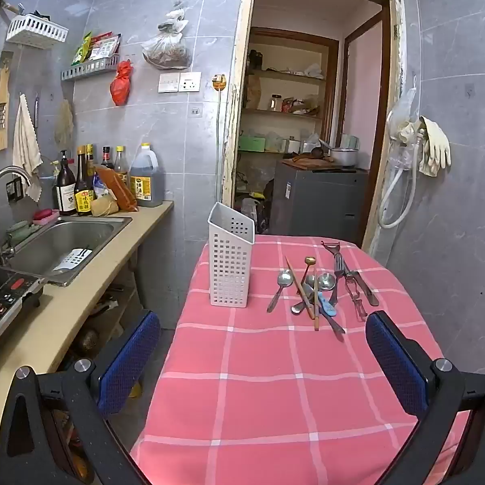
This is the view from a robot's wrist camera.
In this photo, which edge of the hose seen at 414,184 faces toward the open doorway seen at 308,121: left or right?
left
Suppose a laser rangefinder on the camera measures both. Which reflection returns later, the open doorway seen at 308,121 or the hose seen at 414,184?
the open doorway
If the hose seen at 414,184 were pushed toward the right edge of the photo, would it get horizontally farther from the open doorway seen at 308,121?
yes
